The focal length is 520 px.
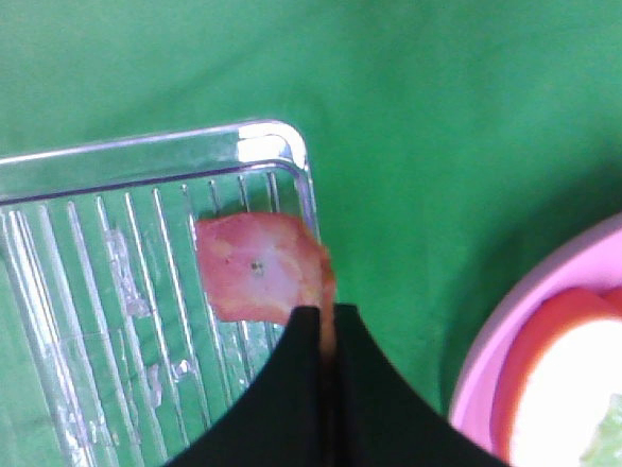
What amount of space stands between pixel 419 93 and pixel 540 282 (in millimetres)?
77

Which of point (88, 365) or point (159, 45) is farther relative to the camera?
point (88, 365)

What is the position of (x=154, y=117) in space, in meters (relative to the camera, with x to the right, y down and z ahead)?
(-0.058, -0.043, 0.193)

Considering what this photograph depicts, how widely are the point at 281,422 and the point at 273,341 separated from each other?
14.4 cm

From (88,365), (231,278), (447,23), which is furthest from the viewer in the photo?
(88,365)

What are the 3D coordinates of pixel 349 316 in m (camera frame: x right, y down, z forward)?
(0.008, 0.018, 0.111)

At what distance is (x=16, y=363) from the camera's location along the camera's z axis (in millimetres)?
224

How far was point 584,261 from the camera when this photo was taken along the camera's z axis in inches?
6.72

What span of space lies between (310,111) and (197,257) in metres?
0.071

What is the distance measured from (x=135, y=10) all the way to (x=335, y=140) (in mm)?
84

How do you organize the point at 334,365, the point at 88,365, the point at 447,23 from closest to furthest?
the point at 334,365 → the point at 447,23 → the point at 88,365

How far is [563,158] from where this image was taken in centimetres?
19.2

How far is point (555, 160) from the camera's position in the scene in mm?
192

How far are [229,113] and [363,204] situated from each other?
0.060 meters

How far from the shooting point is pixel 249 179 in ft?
0.648

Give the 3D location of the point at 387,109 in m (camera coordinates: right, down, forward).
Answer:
(0.028, -0.045, 0.189)

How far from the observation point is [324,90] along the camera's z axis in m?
0.188

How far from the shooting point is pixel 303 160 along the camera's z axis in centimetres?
19.5

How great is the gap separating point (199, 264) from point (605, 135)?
15.9 cm

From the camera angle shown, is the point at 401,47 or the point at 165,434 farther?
the point at 165,434

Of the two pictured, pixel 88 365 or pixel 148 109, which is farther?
pixel 88 365

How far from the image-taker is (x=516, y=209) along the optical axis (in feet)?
0.648

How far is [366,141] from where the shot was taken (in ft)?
0.631
